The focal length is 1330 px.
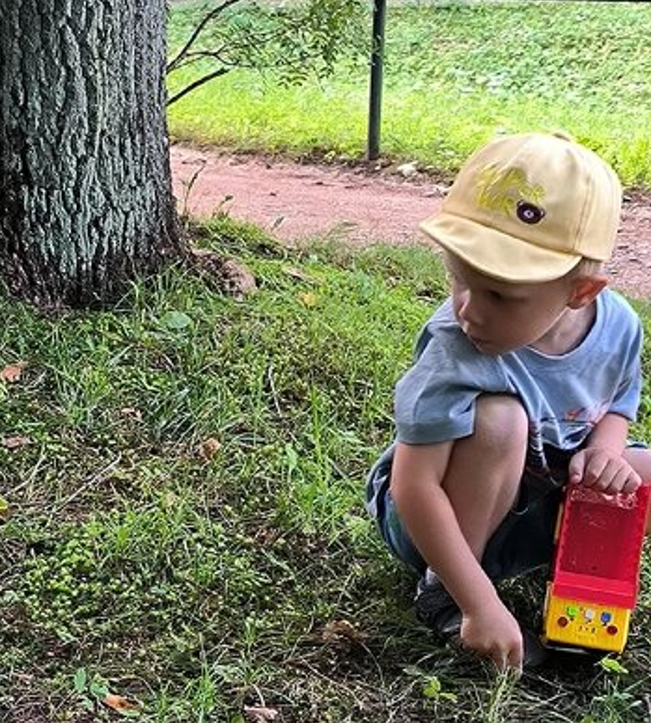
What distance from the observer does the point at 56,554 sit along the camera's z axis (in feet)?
9.86

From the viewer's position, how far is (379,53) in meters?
7.26

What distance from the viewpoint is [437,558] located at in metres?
2.62

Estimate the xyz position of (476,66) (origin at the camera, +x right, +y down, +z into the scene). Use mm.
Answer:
(1651, -3270, 15007)

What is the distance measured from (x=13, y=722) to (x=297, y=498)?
1.03m

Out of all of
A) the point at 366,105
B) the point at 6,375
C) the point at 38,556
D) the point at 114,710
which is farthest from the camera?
the point at 366,105

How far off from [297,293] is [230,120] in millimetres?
6356

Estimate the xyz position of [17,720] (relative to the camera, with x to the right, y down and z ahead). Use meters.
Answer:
(-0.59, 0.69, 2.48)

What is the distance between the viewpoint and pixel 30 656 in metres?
2.68

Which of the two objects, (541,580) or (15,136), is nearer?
(541,580)

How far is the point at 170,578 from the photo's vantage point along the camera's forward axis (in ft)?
9.81

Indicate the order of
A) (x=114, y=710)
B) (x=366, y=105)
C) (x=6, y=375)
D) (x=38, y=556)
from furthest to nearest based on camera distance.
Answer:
(x=366, y=105) > (x=6, y=375) > (x=38, y=556) > (x=114, y=710)

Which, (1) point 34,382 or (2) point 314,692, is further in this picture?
(1) point 34,382

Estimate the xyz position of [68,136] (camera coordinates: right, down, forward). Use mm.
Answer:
(-749, -655, 3822)

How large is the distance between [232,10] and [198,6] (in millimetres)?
2765

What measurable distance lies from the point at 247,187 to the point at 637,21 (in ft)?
31.6

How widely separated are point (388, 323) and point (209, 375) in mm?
915

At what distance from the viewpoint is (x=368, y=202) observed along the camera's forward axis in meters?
7.68

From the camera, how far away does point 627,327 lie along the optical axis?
2.83 metres

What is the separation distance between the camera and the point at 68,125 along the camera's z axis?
3.81m

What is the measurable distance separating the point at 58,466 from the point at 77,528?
30 centimetres

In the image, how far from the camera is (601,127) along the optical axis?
10.8m
